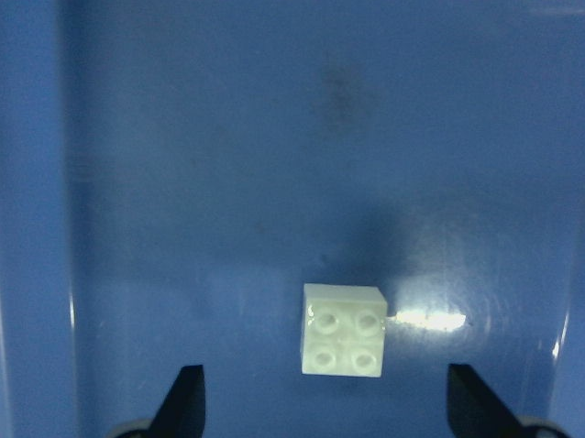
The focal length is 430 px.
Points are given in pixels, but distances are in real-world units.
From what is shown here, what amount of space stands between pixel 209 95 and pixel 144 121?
0.029m

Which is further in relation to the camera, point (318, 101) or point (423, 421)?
point (423, 421)

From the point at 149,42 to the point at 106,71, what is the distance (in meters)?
0.021

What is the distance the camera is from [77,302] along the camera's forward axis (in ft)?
0.611

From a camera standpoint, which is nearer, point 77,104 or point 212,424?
point 77,104

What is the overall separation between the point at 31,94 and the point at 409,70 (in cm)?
14.8

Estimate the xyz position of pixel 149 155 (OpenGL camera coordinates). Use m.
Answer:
(-0.059, 0.026, -0.176)

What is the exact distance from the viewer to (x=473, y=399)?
0.127 meters

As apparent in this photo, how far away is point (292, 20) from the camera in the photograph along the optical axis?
168 mm

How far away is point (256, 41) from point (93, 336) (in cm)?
14.5

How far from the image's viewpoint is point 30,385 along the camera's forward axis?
0.172 metres

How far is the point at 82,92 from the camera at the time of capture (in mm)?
171

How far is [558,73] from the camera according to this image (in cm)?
17.2

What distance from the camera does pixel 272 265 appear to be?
18.4 cm

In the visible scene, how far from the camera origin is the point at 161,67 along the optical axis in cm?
17.0

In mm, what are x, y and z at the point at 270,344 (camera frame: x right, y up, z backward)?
(-10, -57, -191)

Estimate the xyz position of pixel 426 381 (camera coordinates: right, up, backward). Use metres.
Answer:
(0.062, -0.075, -0.195)

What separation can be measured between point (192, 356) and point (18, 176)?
0.102 meters

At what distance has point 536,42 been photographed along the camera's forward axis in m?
0.169

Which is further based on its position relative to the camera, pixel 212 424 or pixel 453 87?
pixel 212 424

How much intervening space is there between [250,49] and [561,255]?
0.159 meters
